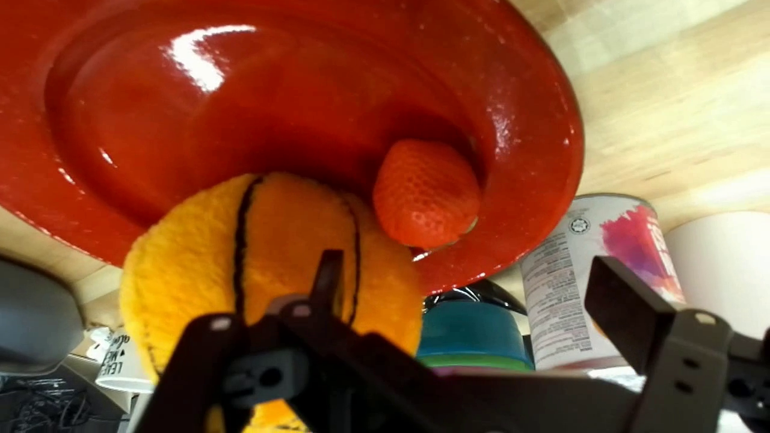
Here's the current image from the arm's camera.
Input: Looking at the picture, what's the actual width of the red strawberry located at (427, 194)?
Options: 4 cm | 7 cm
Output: 4 cm
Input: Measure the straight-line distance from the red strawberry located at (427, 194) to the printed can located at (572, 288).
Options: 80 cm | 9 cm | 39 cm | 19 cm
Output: 9 cm
